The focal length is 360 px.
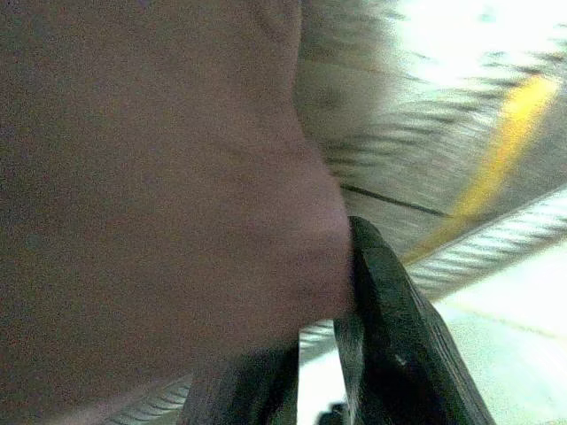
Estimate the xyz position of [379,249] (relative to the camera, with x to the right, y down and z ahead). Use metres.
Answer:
(0.020, 0.008, 0.073)

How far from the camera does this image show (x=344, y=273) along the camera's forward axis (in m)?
0.07

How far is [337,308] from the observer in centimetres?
6.8

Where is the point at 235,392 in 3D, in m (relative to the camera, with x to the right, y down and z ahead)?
(-0.008, 0.030, 0.060)

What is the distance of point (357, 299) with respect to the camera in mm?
69

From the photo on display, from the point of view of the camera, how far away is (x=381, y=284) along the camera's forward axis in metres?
0.07

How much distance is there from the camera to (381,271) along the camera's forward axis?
0.226 feet

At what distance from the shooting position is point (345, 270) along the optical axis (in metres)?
0.07

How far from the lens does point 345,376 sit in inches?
2.85

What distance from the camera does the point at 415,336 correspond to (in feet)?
0.20

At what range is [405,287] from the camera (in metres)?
0.07

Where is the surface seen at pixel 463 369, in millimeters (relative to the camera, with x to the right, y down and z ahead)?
(30, 26, 60)
